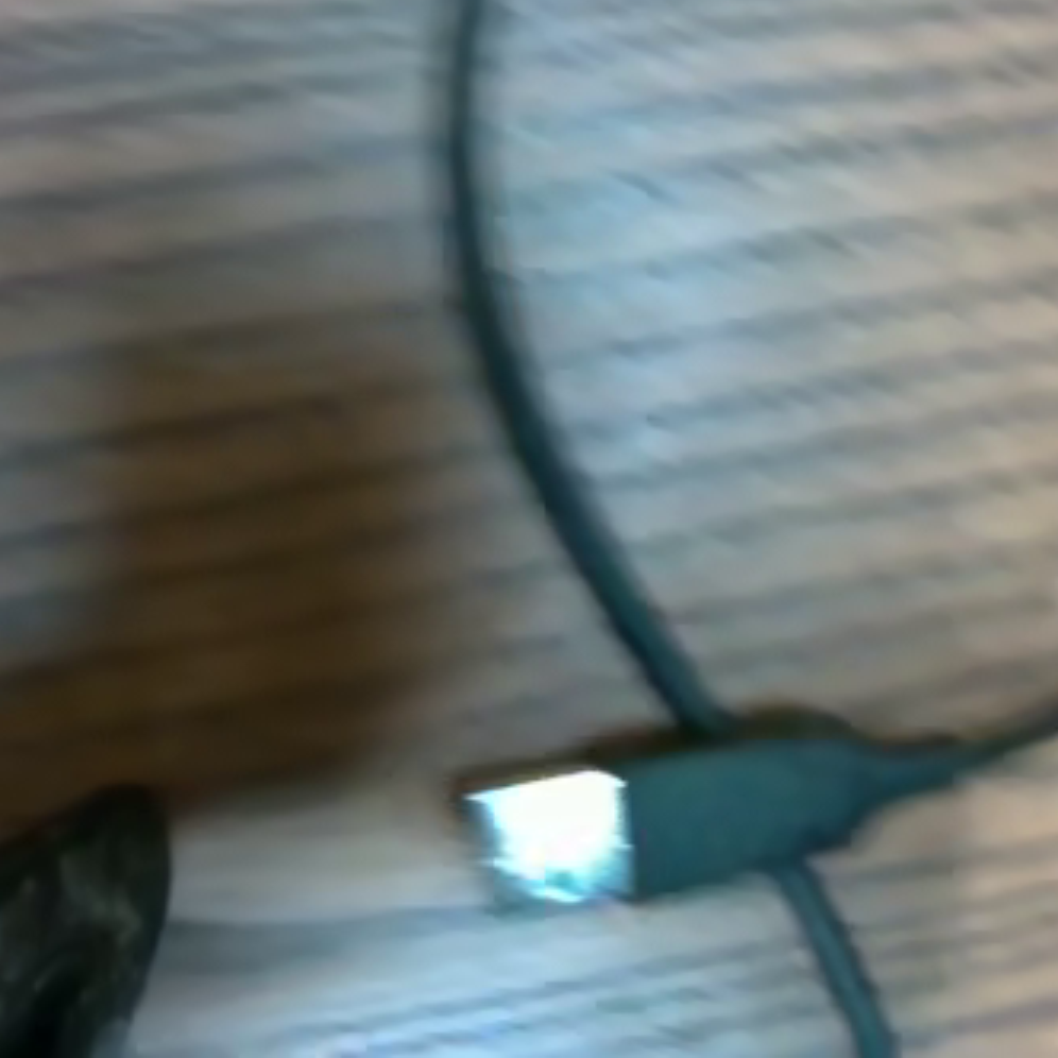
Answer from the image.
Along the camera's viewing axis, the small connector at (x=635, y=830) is 10.9 centimetres out.
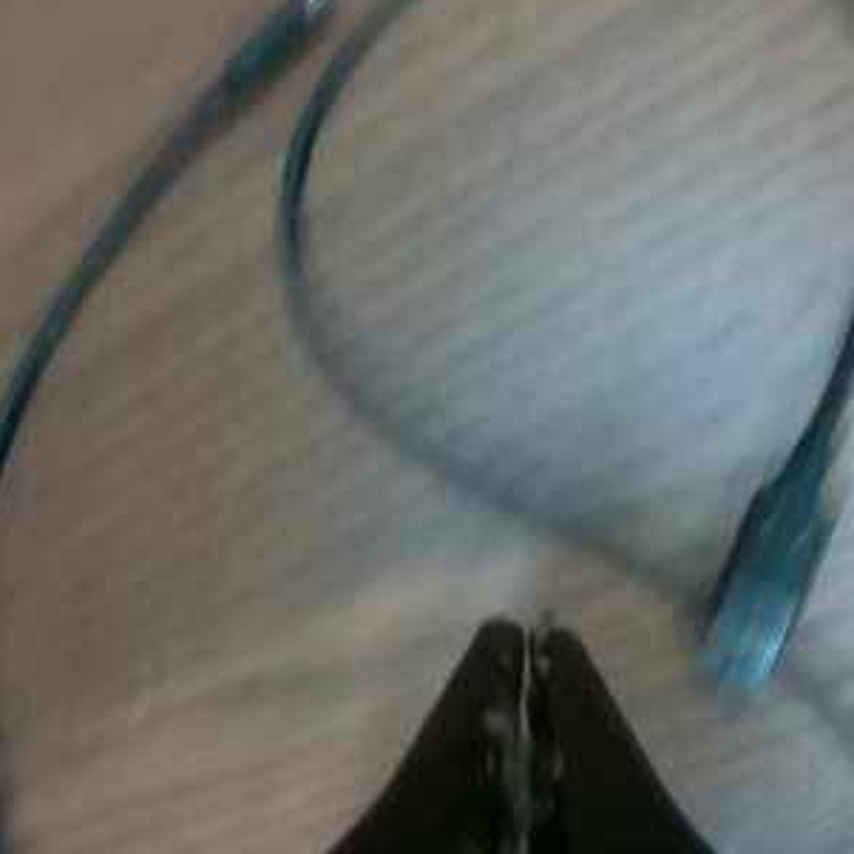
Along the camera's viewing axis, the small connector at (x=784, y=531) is 17.3 centimetres out.
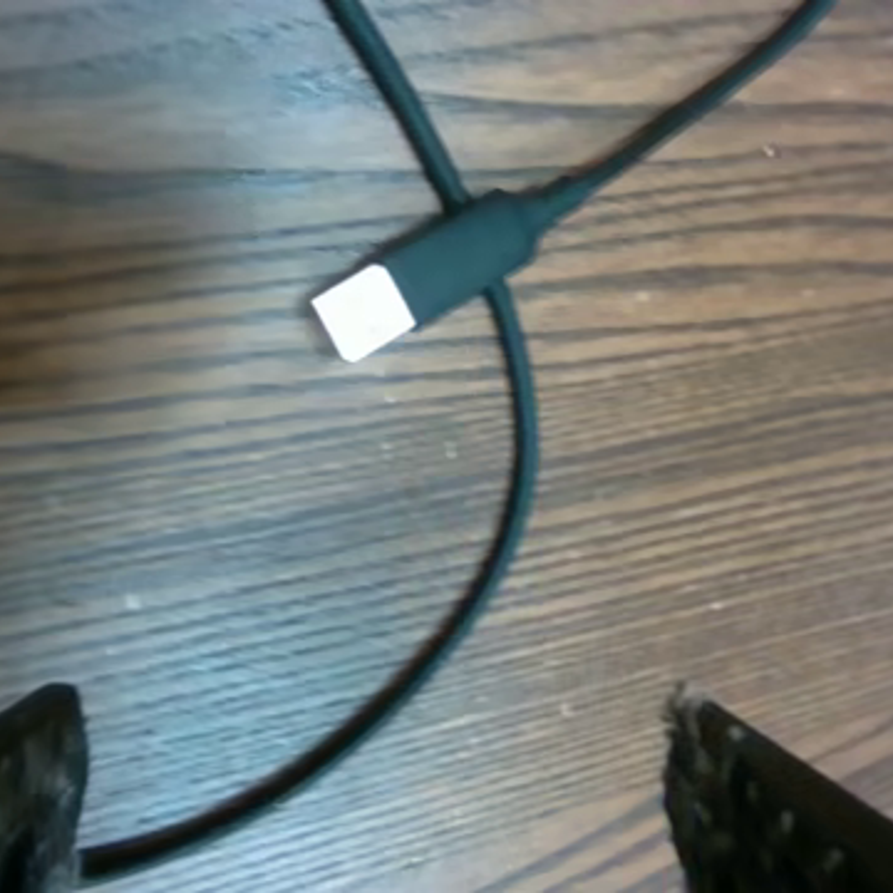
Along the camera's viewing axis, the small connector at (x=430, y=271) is 13.3 centimetres out.
